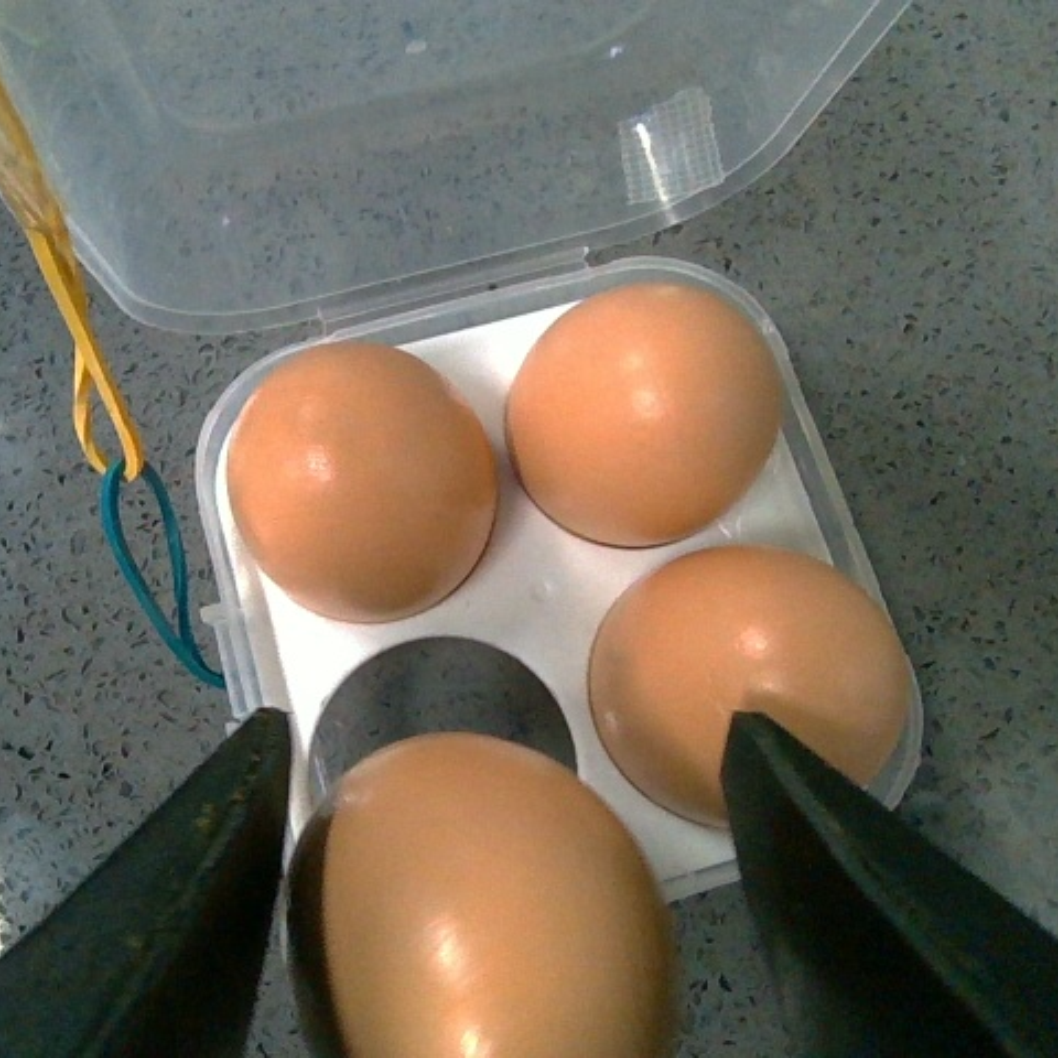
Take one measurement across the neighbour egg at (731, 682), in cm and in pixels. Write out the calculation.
Physical span ≈ 4.4 cm
Edges: (593, 724), (896, 634)
Span in the image = √((896 − 593)² + (724 − 634)²) = 316 px
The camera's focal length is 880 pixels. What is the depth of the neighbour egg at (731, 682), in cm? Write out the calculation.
Depth = focal length × physical span ÷ span in the image = 880 × 4.4 ÷ 316 = 12.3 cm
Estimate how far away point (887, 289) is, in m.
0.19
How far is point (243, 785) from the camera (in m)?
0.08
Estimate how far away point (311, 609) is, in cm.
13.7
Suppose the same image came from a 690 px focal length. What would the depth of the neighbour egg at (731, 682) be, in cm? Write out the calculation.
Depth = focal length × physical span ÷ span in the image = 690 × 4.4 ÷ 316 = 9.6 cm
